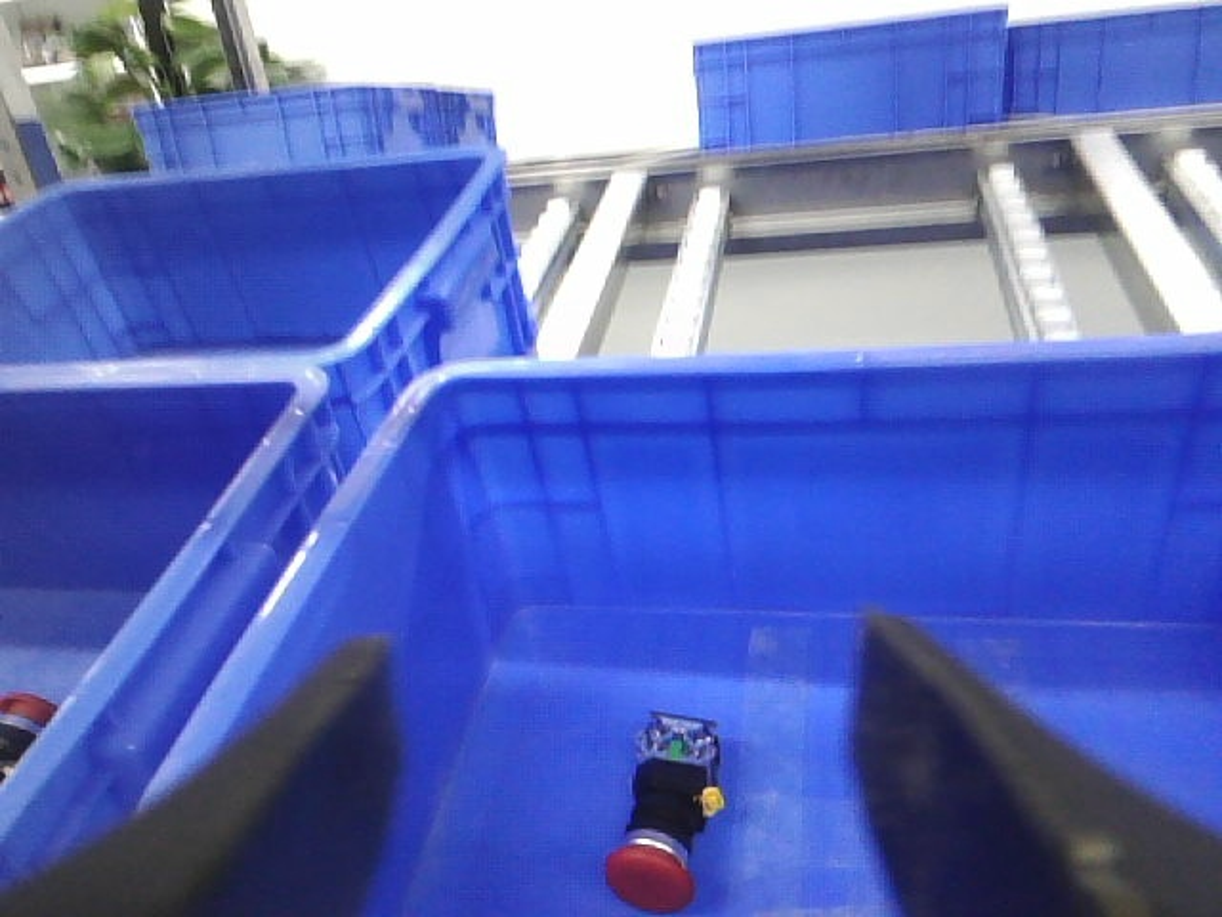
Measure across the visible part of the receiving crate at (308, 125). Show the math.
True size: about 60.6 cm
Opposite edges: (141, 137), (492, 113)
Apparent size = sqrt((492 - 141)^2 + (137 - 113)^2) = 352 px
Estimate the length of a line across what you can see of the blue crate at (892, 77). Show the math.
True size: about 41.1 cm
Opposite edges: (700, 97), (1002, 66)
Apparent size = sqrt((1002 - 700)^2 + (97 - 66)^2) = 304 px
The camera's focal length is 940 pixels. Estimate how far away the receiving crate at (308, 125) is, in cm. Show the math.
Depth = focal length * true size / apparent size = 940 * 60.6 / 352 = 161.8 cm
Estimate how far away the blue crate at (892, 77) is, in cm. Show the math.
Depth = focal length * true size / apparent size = 940 * 41.1 / 304 = 127.1 cm
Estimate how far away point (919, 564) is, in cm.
47.3
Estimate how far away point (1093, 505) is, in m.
0.434
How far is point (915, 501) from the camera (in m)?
0.450
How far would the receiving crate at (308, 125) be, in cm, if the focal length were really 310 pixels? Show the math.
Depth = focal length * true size / apparent size = 310 * 60.6 / 352 = 53.4 cm
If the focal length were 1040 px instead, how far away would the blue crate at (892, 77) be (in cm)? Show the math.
Depth = focal length * true size / apparent size = 1040 * 41.1 / 304 = 140.6 cm
